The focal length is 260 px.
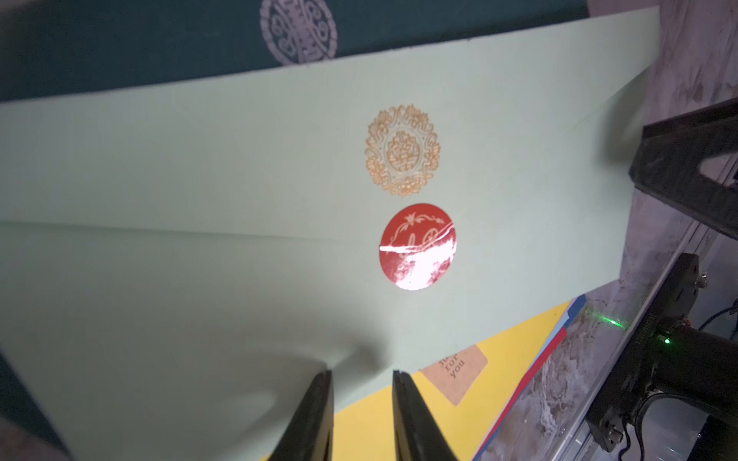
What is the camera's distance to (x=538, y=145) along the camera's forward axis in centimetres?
10.2

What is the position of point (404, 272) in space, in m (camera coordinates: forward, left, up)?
(0.093, -0.014, -0.011)

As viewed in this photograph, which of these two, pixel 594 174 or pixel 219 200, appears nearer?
pixel 219 200

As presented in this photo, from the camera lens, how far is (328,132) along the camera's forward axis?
0.07m

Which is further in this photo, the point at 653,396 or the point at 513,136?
the point at 653,396

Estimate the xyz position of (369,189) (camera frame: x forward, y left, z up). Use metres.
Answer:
(0.082, -0.002, 0.015)

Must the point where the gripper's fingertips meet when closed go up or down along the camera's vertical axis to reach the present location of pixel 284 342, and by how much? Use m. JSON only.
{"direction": "up", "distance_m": 0.020}

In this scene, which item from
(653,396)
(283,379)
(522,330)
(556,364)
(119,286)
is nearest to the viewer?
(119,286)

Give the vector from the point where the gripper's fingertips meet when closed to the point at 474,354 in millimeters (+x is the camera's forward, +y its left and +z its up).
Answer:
(30, -53, -1)

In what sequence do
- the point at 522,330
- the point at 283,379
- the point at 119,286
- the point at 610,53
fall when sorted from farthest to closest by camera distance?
the point at 522,330
the point at 610,53
the point at 283,379
the point at 119,286

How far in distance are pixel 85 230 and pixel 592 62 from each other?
0.17 meters

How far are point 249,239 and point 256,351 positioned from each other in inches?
1.27

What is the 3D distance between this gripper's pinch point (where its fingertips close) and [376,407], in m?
0.02

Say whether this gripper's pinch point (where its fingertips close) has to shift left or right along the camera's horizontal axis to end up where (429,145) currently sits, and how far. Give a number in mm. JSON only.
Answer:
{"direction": "right", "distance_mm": 22}

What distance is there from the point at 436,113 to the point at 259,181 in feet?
0.19

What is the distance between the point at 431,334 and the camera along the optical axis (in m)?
0.10

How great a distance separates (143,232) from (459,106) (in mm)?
97

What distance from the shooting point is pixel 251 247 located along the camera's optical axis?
7.3 centimetres

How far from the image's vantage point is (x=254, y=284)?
0.245ft

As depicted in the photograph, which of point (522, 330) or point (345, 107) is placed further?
point (522, 330)

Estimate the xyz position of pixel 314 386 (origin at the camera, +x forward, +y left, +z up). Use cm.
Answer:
(8.6, 1.6, -4.6)

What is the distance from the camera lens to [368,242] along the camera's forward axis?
86mm

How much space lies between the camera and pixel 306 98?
0.231 feet

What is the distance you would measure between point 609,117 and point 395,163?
10.6 centimetres

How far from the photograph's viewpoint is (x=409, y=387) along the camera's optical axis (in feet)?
0.28

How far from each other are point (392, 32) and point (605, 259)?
16.7 cm

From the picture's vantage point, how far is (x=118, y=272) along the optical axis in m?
0.06
